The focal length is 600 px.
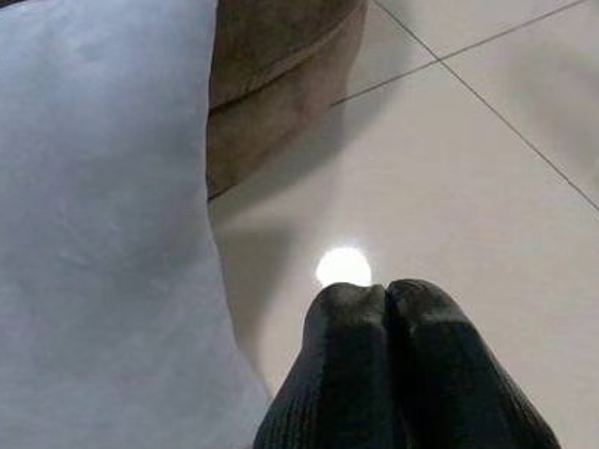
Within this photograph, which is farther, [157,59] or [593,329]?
[593,329]

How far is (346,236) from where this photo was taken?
70.3 cm

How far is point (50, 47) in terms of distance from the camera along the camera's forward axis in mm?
316

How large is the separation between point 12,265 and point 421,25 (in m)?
0.75

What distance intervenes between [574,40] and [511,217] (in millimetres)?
374

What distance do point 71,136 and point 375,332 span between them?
28.3 cm

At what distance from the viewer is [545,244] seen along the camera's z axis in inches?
28.49

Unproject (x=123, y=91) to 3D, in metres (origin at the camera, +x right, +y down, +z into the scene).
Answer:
(-0.094, -0.071, 0.327)

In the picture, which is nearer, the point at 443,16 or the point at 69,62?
the point at 69,62

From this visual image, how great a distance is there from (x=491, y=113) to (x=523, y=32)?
0.621 feet

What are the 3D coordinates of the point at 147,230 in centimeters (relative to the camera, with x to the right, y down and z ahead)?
(-9.0, 0.4, 35.8)

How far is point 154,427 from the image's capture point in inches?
16.78

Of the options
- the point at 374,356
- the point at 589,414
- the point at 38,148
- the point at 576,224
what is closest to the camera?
the point at 374,356

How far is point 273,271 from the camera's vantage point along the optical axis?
66.7 centimetres

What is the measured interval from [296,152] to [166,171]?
41.9 cm

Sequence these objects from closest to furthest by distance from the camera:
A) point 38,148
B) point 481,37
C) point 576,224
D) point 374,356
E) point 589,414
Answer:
point 374,356 < point 38,148 < point 589,414 < point 576,224 < point 481,37

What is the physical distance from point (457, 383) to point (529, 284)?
0.68m

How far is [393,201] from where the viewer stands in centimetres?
73.8

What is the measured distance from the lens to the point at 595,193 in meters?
0.78

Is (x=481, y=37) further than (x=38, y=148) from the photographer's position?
Yes

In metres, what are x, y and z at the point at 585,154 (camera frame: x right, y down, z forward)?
(0.397, -0.097, 0.808)

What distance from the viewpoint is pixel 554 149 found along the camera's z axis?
2.650 ft

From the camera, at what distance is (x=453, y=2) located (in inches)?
37.40
